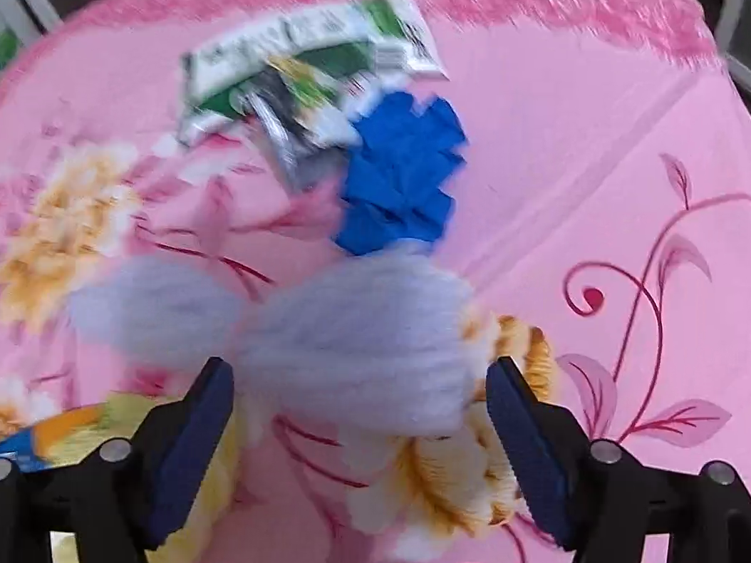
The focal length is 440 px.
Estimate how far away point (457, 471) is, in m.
0.134
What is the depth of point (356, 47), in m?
0.220
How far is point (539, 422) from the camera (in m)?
0.084
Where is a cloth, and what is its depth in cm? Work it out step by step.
Location: (402, 159)
Edges: (348, 166), (440, 184)
Size in the image = √((440 - 348)² + (184 - 166)²) = 94 px
Real size ≈ 3.7 cm
Depth = focal length × real size / size in the image = 440 × 3.7 / 94 = 17.3 cm
